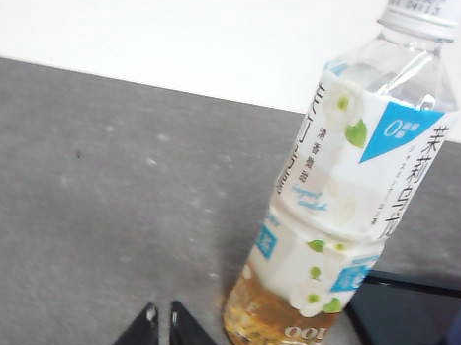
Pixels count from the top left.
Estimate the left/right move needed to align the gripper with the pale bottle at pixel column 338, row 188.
3.1 in to the right, roughly.

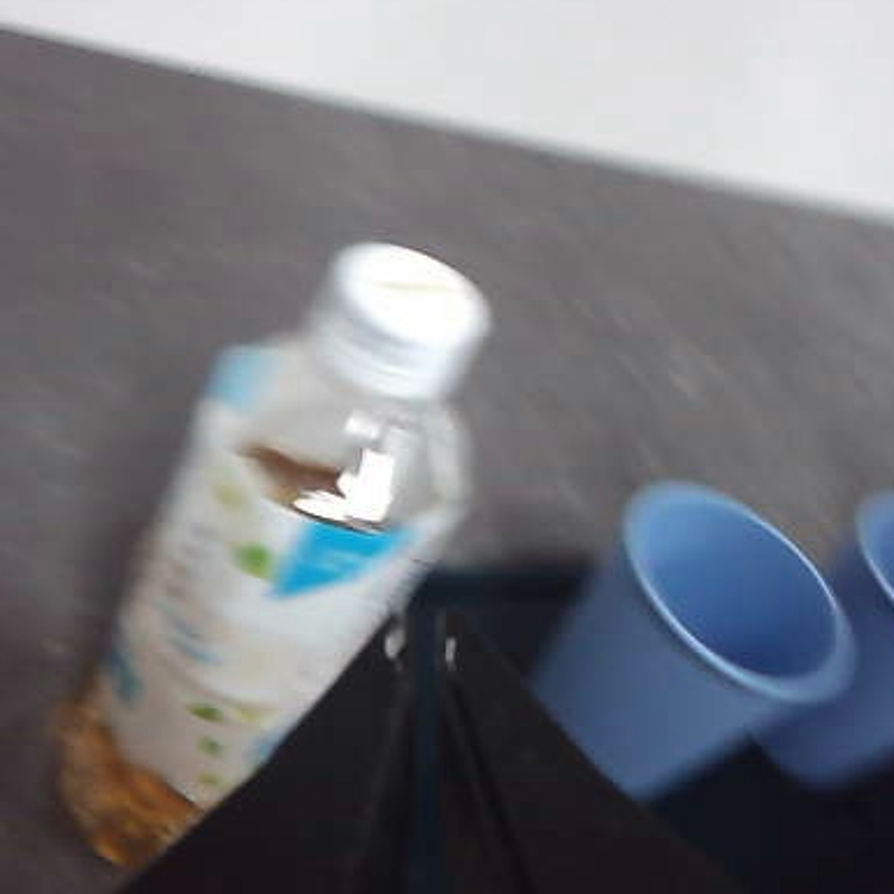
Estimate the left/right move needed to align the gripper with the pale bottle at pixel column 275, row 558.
1.3 in to the left, roughly.

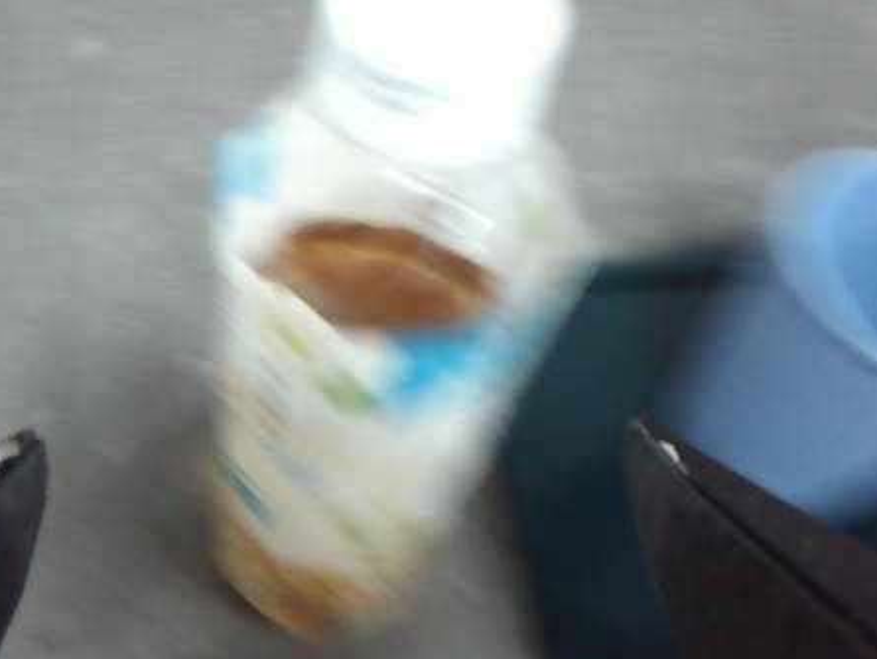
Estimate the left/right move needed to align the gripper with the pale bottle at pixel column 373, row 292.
0.2 in to the right, roughly.

